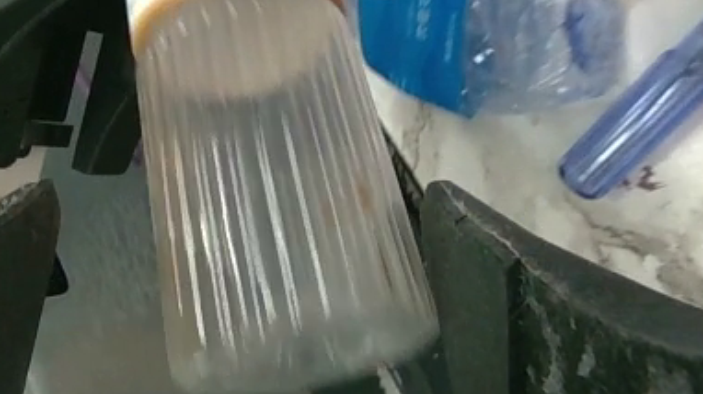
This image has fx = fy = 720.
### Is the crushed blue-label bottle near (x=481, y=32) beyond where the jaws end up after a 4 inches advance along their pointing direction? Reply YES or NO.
YES.

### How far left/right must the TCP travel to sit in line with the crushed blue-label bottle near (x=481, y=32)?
Compared with the fingertips, the crushed blue-label bottle near (x=481, y=32) sits off to the side by 3.9 inches right.

